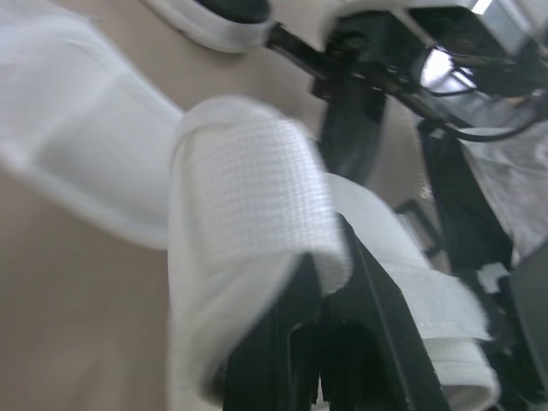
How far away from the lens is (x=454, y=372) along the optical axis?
3.72 inches

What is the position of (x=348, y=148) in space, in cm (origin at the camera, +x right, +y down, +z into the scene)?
(3.8, -2.9, 17.6)

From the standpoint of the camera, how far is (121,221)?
0.462 ft

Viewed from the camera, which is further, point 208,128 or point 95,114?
point 95,114

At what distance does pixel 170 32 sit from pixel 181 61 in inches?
1.02

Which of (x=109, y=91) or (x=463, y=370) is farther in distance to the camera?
(x=109, y=91)

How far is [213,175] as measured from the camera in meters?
0.06

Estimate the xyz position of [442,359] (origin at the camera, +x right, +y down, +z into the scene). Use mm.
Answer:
(47, 44, 94)

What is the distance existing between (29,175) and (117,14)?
0.407ft

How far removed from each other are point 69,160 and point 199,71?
4.17 inches

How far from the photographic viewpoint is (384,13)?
17.5 cm

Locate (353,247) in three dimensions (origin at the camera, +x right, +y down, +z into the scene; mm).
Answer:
(14, 8, 63)

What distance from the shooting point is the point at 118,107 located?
0.17 m

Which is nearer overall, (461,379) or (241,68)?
(461,379)

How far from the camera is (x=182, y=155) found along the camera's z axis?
0.07 meters

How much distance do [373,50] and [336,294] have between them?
150mm

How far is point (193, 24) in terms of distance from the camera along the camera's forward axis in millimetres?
219

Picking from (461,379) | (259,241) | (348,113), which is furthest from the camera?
(348,113)

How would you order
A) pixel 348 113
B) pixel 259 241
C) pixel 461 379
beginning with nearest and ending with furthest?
1. pixel 259 241
2. pixel 461 379
3. pixel 348 113

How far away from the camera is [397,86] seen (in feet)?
0.59

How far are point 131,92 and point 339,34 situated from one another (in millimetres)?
120

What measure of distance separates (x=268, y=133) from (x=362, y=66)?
135 millimetres

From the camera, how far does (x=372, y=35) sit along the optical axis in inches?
6.89
